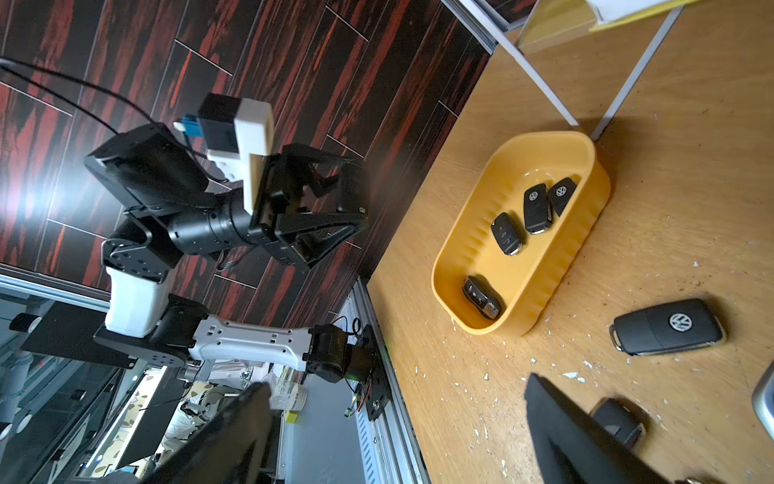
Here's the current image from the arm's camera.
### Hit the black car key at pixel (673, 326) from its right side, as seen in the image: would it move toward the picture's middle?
yes

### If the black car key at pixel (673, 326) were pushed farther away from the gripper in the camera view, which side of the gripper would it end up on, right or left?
right

